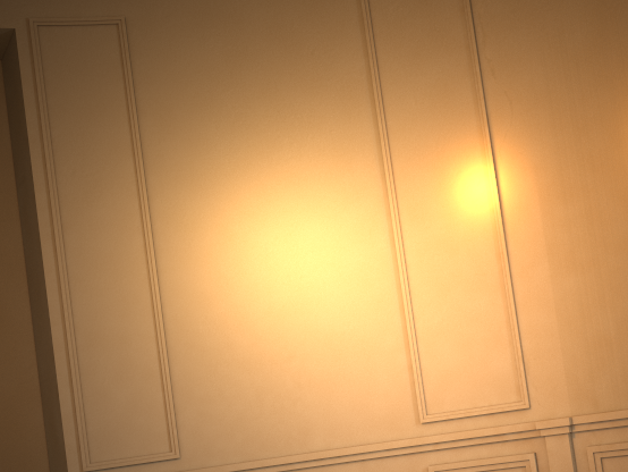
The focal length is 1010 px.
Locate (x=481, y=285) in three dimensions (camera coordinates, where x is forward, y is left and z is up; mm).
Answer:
(6008, -1003, -291)

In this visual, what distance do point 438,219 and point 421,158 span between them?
0.40 meters

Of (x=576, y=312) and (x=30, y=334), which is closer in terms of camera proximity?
(x=576, y=312)

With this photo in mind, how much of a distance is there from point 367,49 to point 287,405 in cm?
230

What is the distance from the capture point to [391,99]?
642cm

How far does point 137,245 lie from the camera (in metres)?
6.52

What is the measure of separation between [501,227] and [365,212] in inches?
35.6

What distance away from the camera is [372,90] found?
6.48 metres

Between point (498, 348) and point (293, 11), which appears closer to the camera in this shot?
point (498, 348)

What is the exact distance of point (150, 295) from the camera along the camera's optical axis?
6.47 metres

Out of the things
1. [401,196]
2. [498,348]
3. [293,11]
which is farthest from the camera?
[293,11]

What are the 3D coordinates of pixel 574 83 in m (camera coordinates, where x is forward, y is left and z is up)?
(5.75, -1.49, 0.88)

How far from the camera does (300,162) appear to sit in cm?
655

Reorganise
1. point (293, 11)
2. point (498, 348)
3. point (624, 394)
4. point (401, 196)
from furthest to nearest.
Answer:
1. point (293, 11)
2. point (401, 196)
3. point (498, 348)
4. point (624, 394)

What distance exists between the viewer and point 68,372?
20.6 ft

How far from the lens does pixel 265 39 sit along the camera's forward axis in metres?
6.73

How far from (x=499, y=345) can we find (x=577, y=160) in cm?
118

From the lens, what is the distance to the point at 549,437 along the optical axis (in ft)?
18.4

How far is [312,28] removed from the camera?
21.9ft

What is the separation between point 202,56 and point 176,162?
713 millimetres

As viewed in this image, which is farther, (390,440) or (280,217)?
(280,217)

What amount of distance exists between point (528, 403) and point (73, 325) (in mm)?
2803

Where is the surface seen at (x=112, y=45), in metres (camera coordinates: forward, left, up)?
(6.77, 1.25, 1.18)
